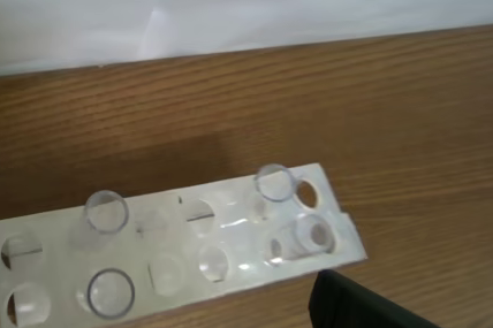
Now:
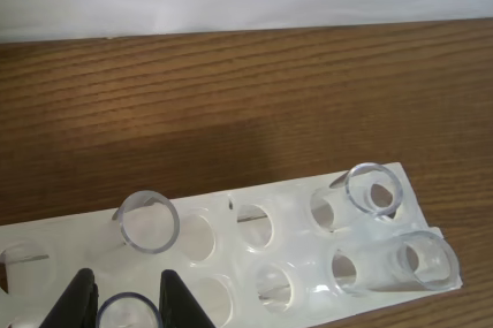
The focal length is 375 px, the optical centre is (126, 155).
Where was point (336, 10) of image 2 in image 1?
[297, 32]
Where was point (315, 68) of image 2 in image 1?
[280, 83]
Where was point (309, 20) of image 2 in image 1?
[273, 41]
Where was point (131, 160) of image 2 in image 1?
[123, 170]
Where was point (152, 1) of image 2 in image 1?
[135, 35]
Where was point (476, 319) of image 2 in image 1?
[420, 292]
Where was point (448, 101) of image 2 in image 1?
[399, 107]
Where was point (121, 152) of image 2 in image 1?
[114, 164]
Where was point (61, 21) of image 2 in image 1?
[59, 55]
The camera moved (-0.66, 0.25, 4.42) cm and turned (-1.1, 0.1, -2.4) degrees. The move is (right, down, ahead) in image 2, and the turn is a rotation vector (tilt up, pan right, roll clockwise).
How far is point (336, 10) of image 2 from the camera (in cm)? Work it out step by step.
Match in image 1: (297, 32)
Lens distortion: small
With the camera's turn undone = (297, 32) rotated by (1.1, -0.1, 2.4) degrees = (302, 31)
Parallax in x = 302 - 336 = -34 px
Pixels from centre = 302 - 126 = 176 px
Depth = (focal length · move right - pixels from centre · move ahead) / parallax = (375 · (-0.66) - 176 · 4.42) / (-34) = (-247.5 - 777.92) / (-34) = -1025.42 / (-34) = 30.2 cm
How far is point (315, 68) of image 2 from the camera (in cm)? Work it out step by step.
Match in image 1: (280, 83)
Lens distortion: small
With the camera's turn undone = (280, 83) rotated by (1.1, -0.1, 2.4) degrees = (283, 82)
Parallax in x = 283 - 315 = -32 px
Pixels from centre = 283 - 126 = 157 px
Depth = (focal length · move right - pixels from centre · move ahead) / parallax = (375 · (-0.66) - 157 · 4.42) / (-32) = (-247.5 - 693.94) / (-32) = -941.44 / (-32) = 29.4 cm
